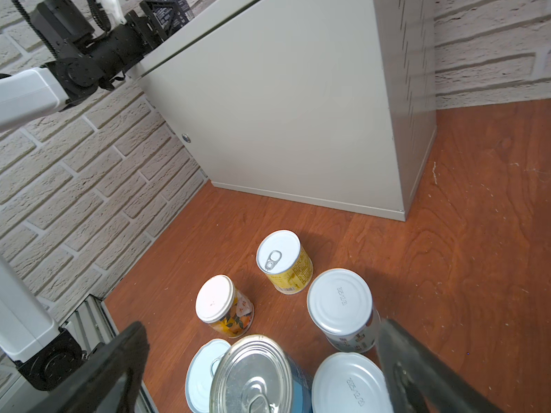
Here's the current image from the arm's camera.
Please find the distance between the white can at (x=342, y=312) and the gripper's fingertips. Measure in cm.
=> About 20.6 cm
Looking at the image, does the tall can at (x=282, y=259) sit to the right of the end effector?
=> Yes
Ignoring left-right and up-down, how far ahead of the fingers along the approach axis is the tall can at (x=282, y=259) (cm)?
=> About 21.7 cm
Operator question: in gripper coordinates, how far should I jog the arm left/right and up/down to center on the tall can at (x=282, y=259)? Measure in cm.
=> Right by 3.7 cm, down by 14.7 cm
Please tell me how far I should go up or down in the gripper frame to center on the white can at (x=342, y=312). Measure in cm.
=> Down by 13.8 cm
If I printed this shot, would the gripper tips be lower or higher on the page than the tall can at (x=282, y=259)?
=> Lower
